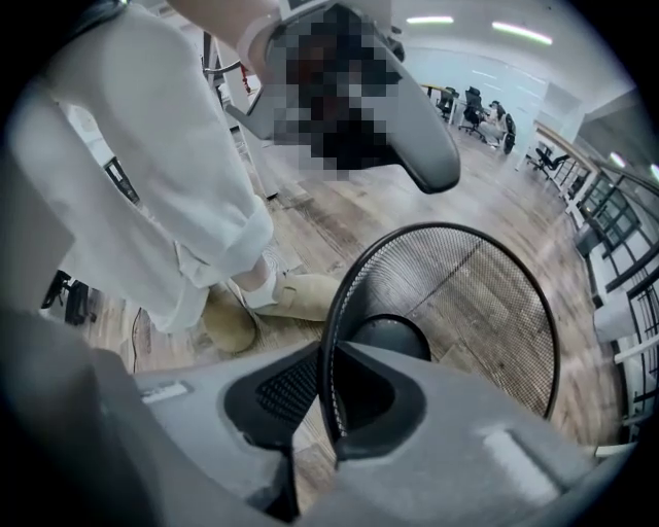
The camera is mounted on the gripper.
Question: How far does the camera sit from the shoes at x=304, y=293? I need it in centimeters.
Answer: 32.4 cm

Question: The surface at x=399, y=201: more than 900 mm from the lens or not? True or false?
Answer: false

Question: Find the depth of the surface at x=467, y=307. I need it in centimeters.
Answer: 33.4 cm

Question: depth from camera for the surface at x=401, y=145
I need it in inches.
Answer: 2.5 in

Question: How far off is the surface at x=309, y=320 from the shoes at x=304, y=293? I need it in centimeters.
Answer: 8.2 cm

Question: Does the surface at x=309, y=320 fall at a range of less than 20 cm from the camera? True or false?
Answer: false

